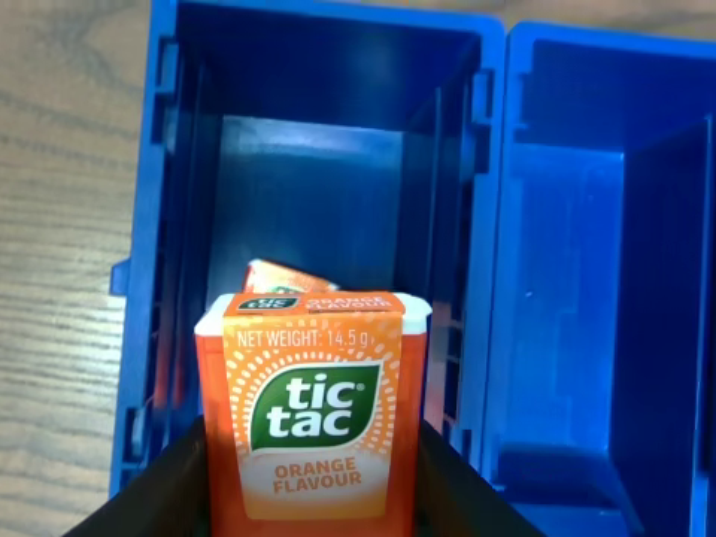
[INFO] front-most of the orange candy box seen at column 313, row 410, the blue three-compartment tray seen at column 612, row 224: orange candy box
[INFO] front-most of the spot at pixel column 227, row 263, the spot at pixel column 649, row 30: spot at pixel column 227, row 263
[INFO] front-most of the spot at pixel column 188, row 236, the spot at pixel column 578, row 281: spot at pixel column 188, row 236
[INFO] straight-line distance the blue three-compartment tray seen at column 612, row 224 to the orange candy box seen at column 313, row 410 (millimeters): 201
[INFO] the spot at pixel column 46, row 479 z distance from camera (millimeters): 189
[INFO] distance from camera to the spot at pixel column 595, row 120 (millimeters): 203
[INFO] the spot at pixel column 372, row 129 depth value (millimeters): 215
